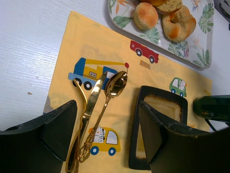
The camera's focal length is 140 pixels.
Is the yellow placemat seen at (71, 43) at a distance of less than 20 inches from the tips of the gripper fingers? Yes.
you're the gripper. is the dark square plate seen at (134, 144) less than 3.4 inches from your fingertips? No.
